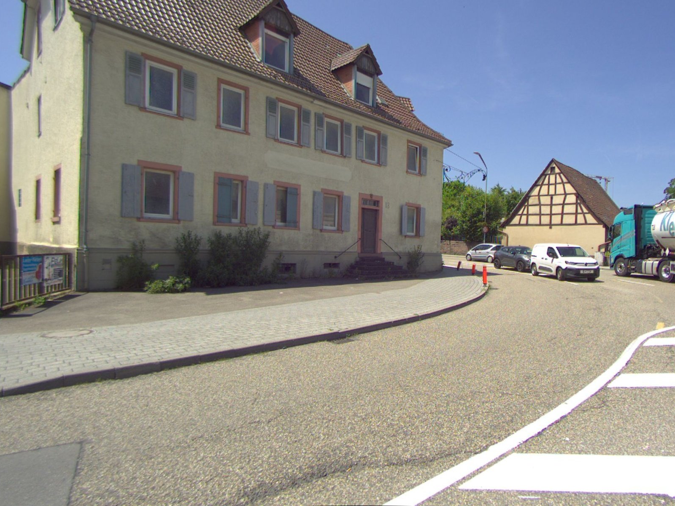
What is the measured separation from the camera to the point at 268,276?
14756 millimetres

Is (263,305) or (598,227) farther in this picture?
(598,227)

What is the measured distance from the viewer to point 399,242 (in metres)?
21.1

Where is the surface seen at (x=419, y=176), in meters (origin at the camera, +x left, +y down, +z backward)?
(-4.45, -3.93, -22.07)

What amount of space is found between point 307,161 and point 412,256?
25.0 ft

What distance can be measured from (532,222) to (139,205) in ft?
110

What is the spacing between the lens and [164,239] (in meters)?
13.4

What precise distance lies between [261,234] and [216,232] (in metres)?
1.82

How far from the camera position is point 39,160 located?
16354 mm

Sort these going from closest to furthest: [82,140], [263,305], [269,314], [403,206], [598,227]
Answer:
[269,314], [263,305], [82,140], [403,206], [598,227]

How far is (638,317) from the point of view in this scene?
9139 millimetres

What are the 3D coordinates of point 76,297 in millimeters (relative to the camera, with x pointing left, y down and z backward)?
(6170, 1032, -10259)

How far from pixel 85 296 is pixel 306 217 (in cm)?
847

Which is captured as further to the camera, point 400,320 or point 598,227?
point 598,227

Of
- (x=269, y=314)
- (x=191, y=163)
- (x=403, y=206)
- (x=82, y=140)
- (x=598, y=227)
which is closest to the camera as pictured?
(x=269, y=314)

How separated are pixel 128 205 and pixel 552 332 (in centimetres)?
1166

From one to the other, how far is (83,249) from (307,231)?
787 cm

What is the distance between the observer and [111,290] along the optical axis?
38.0 ft

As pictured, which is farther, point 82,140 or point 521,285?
point 521,285

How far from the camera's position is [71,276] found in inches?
469

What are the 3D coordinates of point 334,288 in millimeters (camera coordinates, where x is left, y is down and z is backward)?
(66, 1084, -13244)

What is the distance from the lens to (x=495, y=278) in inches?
747

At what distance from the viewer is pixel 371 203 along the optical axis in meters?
19.7
